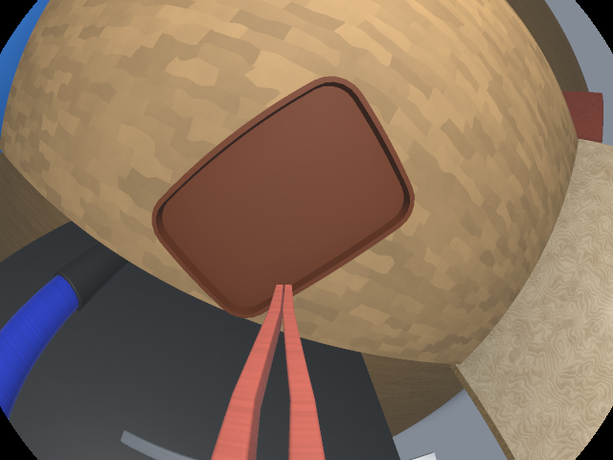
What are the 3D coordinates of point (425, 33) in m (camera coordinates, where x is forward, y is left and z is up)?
(0.170, -0.152, 0.251)

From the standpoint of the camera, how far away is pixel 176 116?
7.30 inches

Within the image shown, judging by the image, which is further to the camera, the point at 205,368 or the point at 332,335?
the point at 205,368

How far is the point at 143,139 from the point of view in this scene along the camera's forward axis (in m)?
0.187

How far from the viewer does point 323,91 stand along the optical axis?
0.632 feet

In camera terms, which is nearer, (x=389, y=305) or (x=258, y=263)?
(x=258, y=263)

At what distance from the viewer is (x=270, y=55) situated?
0.574 ft

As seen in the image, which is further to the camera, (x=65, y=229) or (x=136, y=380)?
(x=65, y=229)

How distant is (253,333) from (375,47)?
0.804 meters

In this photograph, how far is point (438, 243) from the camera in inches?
10.77

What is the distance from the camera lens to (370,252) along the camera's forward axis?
10.43 inches

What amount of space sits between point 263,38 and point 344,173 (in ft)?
0.574

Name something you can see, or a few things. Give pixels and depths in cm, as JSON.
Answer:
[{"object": "tray", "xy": [285, 198], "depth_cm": 22.8}]

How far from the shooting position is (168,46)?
15.2 cm

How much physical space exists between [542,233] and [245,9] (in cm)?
70.8

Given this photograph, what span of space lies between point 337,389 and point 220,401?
0.404 meters

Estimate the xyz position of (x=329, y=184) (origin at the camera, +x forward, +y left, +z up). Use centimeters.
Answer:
(22.8, -2.5, 4.8)

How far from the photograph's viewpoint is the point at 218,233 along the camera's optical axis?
23.3 centimetres
